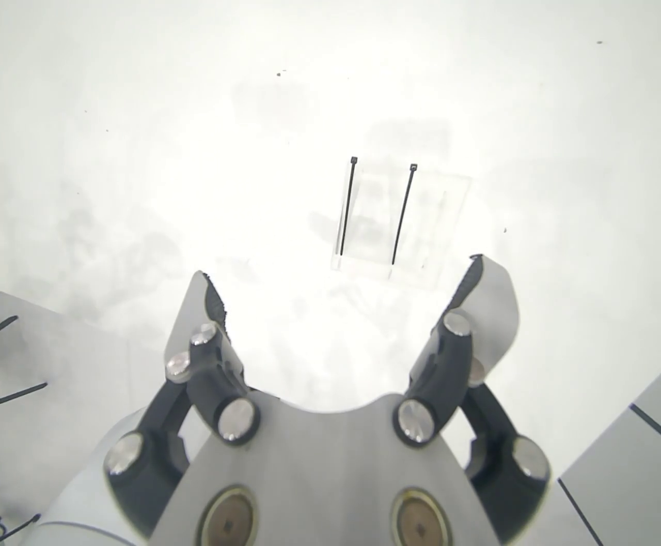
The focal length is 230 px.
Q: distance between the surface at (484, 321) and the surface at (83, 201) (cm)?
Answer: 41.3 cm
The surface at (439, 79) — depth (cm)?
Answer: 18.3 cm
How far is the surface at (385, 111) from the surface at (439, 79) (cm)?
Answer: 4.6 cm
